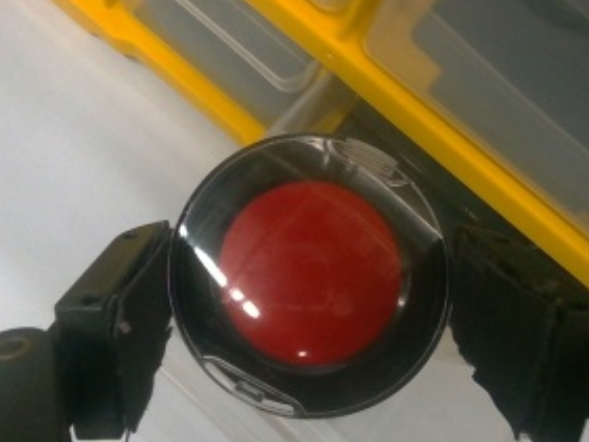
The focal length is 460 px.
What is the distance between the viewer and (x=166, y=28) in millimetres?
214

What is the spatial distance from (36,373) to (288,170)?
2.08 inches

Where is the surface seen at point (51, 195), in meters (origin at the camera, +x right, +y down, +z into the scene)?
(-0.126, -0.013, 0.228)

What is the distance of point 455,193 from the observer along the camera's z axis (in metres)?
0.23

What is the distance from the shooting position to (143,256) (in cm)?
8.0

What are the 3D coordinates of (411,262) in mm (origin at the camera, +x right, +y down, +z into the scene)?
(22, 8, 86)

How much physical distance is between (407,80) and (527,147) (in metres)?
0.04

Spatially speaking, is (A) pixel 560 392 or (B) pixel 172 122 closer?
(A) pixel 560 392

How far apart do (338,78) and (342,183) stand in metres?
0.08

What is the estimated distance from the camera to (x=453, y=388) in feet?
0.80

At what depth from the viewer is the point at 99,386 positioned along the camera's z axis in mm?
65

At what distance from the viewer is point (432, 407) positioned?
240 mm

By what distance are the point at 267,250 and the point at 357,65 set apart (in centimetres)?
8.0

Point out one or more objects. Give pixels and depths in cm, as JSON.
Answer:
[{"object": "red disc", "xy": [309, 273], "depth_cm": 8.3}]

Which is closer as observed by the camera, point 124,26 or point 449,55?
point 449,55

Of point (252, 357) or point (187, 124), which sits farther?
point (187, 124)

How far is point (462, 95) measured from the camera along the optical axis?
5.04 inches

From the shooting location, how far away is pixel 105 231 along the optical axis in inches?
9.01
